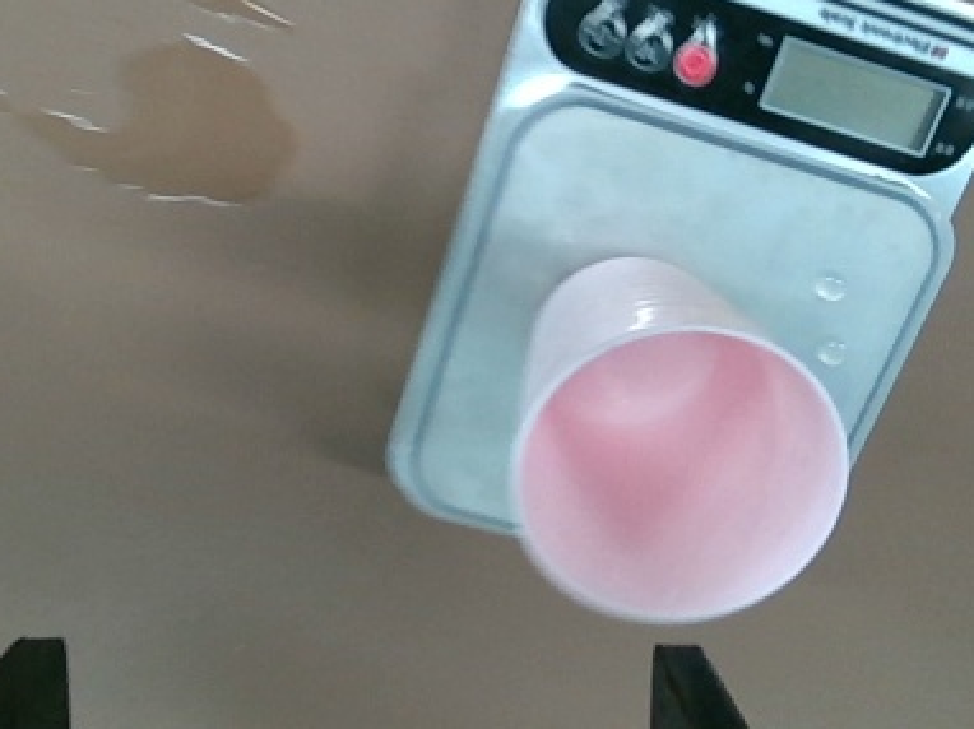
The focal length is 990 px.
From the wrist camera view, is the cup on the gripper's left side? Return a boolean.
false

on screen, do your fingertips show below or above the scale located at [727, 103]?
The fingertips appear below the scale located at [727, 103] in the picture.

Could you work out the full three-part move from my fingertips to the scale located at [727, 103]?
3.9in right, 4.2in up and 5.4in forward in the gripper frame.

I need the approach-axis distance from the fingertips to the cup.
Roughly 5.1in.

